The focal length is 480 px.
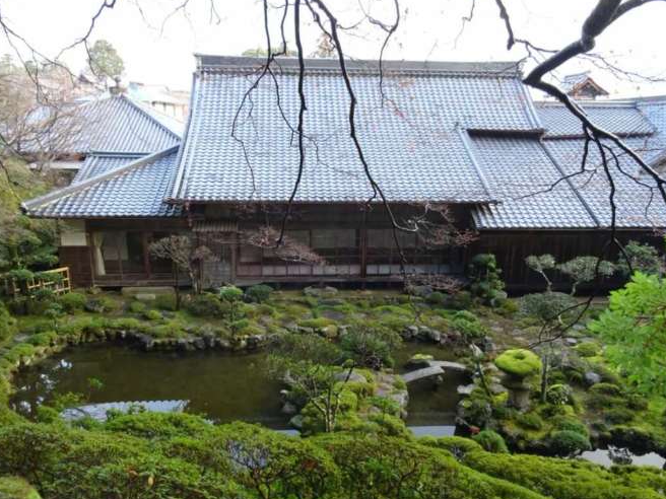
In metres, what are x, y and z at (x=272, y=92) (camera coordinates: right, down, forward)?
(-2.05, -5.31, 16.12)

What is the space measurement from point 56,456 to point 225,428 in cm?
199

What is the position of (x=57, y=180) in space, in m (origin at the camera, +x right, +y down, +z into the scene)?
(-10.05, -2.54, 17.27)

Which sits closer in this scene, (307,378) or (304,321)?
(307,378)

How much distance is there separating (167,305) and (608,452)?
9714mm

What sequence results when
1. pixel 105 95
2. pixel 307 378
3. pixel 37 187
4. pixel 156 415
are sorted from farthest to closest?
pixel 105 95 > pixel 37 187 > pixel 307 378 > pixel 156 415

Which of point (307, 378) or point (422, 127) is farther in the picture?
point (422, 127)

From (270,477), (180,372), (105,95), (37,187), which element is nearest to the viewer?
(270,477)

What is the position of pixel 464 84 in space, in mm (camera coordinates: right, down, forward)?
(4665, -5858, 17002)

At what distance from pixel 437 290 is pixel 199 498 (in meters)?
10.9

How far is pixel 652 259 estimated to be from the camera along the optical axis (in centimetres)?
1059

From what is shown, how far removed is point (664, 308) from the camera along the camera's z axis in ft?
9.24

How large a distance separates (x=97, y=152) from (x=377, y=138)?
34.0ft

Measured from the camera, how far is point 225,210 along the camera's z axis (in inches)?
528

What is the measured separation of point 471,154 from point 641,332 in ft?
40.0

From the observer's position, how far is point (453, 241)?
13.6 meters

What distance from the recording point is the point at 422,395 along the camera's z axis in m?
8.90

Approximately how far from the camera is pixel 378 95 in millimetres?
16244

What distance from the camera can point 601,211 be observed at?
1338cm

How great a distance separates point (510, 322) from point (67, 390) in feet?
32.4

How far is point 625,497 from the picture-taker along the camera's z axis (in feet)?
13.9

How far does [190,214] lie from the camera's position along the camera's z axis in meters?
12.8

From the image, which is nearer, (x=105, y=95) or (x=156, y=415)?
(x=156, y=415)
